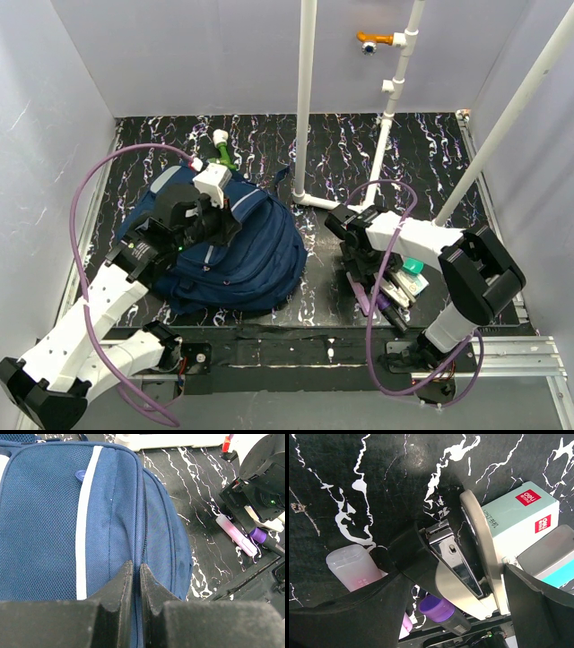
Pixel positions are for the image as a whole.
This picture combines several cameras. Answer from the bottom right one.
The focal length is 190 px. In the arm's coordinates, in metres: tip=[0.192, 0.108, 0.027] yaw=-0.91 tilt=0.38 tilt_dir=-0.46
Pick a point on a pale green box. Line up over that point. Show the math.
Pale green box: at (514, 516)
Going straight down, the gripper lands at: (450, 565)
Offset right in the image ≈ 0.042 m
Offset up in the image ≈ 0.042 m
Image right, in the arm's axes = (cos(yaw), sin(yaw)) = (cos(-0.91), sin(-0.91)) = (0.614, -0.790)
Image up, in the arm's axes = (-sin(yaw), cos(yaw)) = (0.790, 0.614)
Move = offset right × image right + offset up × image up = 0.042 × (0.614, -0.790) + 0.042 × (0.790, 0.614) = (0.059, -0.007) m
Target = tip + move = (0.192, 0.108) + (0.059, -0.007) = (0.251, 0.101) m
Length of the move = √(0.059² + (-0.007)²) = 0.059 m
Lined up already (within 0.02 m)? 0.059 ≥ 0.02, so no
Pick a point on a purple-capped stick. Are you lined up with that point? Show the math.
Purple-capped stick: at (438, 608)
Going straight down, the gripper lands at: (450, 565)
Offset right in the image ≈ -0.013 m
Offset up in the image ≈ -0.052 m
Image right, in the arm's axes = (cos(yaw), sin(yaw)) = (cos(-0.91), sin(-0.91)) = (0.614, -0.790)
Image up, in the arm's axes = (-sin(yaw), cos(yaw)) = (0.790, 0.614)
Move = offset right × image right + offset up × image up = -0.013 × (0.614, -0.790) + (-0.052) × (0.790, 0.614) = (-0.049, -0.022) m
Target = tip + move = (0.192, 0.108) + (-0.049, -0.022) = (0.143, 0.086) m
Length of the move = √((-0.049)² + (-0.022)²) = 0.054 m
Lined up (within 0.02 m)? 0.054 ≥ 0.02, so no
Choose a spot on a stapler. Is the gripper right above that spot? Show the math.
Stapler: at (484, 541)
Going straight down, the gripper lands at: (450, 565)
Offset right in the image ≈ 0.016 m
Offset up in the image ≈ 0.036 m
Image right, in the arm's axes = (cos(yaw), sin(yaw)) = (cos(-0.91), sin(-0.91)) = (0.614, -0.790)
Image up, in the arm's axes = (-sin(yaw), cos(yaw)) = (0.790, 0.614)
Move = offset right × image right + offset up × image up = 0.016 × (0.614, -0.790) + 0.036 × (0.790, 0.614) = (0.038, 0.009) m
Target = tip + move = (0.192, 0.108) + (0.038, 0.009) = (0.230, 0.117) m
Length of the move = √(0.038² + 0.009²) = 0.039 m
Lined up (within 0.02 m)? 0.039 ≥ 0.02, so no
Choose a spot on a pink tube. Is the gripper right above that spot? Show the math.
Pink tube: at (353, 567)
Going straight down, the gripper lands at: (450, 565)
Offset right in the image ≈ -0.061 m
Offset up in the image ≈ 0.022 m
Image right, in the arm's axes = (cos(yaw), sin(yaw)) = (cos(-0.91), sin(-0.91)) = (0.614, -0.790)
Image up, in the arm's axes = (-sin(yaw), cos(yaw)) = (0.790, 0.614)
Move = offset right × image right + offset up × image up = -0.061 × (0.614, -0.790) + 0.022 × (0.790, 0.614) = (-0.020, 0.062) m
Target = tip + move = (0.192, 0.108) + (-0.020, 0.062) = (0.172, 0.170) m
Length of the move = √((-0.020)² + 0.062²) = 0.065 m
Lined up (within 0.02 m)? 0.065 ≥ 0.02, so no
